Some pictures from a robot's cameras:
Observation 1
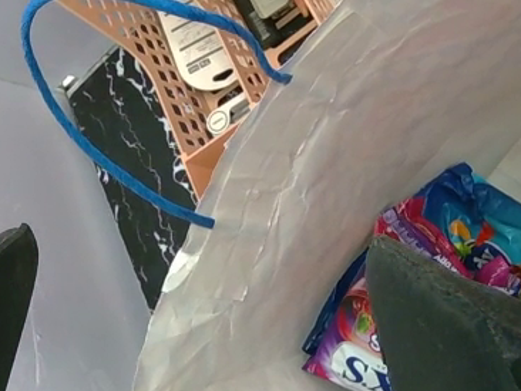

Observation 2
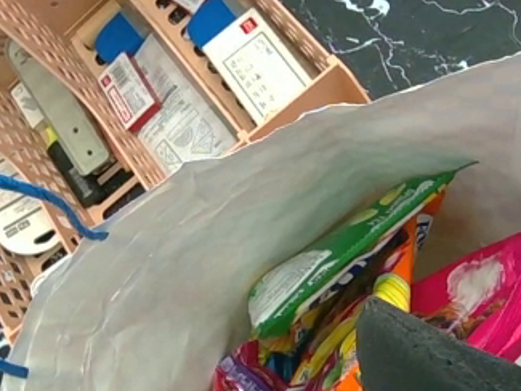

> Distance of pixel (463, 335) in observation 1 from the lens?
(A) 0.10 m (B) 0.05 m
(A) 0.10 m
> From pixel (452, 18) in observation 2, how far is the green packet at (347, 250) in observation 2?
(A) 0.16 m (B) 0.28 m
(B) 0.28 m
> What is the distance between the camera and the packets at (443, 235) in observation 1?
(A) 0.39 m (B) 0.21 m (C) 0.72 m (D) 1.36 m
(A) 0.39 m
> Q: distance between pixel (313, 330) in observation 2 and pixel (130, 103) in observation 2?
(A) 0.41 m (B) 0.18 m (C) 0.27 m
(C) 0.27 m
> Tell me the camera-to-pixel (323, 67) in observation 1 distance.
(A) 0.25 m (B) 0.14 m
(A) 0.25 m
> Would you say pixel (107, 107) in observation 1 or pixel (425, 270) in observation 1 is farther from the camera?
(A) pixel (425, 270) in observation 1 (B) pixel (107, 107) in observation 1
(B) pixel (107, 107) in observation 1
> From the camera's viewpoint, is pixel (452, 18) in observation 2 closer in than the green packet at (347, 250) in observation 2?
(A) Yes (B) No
(B) No
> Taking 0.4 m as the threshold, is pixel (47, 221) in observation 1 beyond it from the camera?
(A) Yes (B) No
(A) Yes
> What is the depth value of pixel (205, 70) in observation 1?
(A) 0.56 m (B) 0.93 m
(A) 0.56 m
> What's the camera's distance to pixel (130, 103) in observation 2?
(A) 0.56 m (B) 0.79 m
(A) 0.56 m
